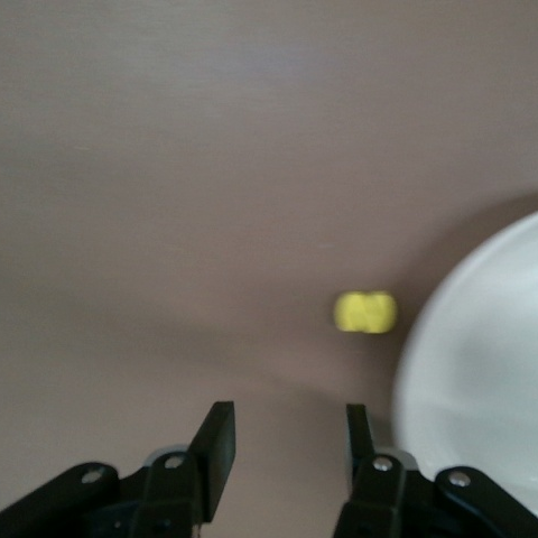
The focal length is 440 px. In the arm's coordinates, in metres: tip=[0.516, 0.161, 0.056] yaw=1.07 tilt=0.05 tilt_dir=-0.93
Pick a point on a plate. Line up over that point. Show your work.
Plate: at (532, 344)
Spot straight below the gripper: (300, 365)
Gap right in the image ~ 0.117 m
Gap up in the image ~ 0.013 m
Image right, in the arm's axes = (cos(yaw), sin(yaw)) = (cos(1.07), sin(1.07)) = (0.480, 0.877)
Image up, in the arm's axes = (-sin(yaw), cos(yaw)) = (-0.877, 0.480)
Move = gap right * image right + gap up * image up = 0.117 * (0.480, 0.877) + 0.013 * (-0.877, 0.480) = (0.045, 0.109) m
New position = tip + move = (0.516, 0.161) + (0.045, 0.109) = (0.561, 0.270) m
Distance to move = sqrt(0.045**2 + 0.109**2) = 0.118 m
Lined up to begin with (within 0.02 m)? 0.118 >= 0.02, so no
